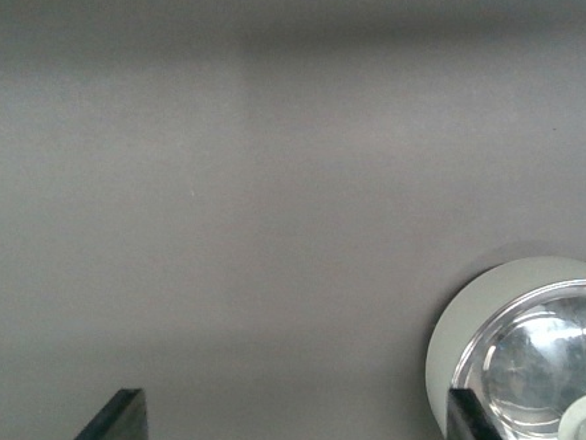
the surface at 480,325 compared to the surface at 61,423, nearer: surface at 480,325
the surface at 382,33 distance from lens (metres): 0.56
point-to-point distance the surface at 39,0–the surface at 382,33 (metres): 0.39
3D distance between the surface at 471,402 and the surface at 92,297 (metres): 0.55
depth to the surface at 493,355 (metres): 0.53
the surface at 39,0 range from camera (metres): 0.59
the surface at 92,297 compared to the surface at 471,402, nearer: surface at 471,402
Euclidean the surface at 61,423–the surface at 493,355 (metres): 0.50
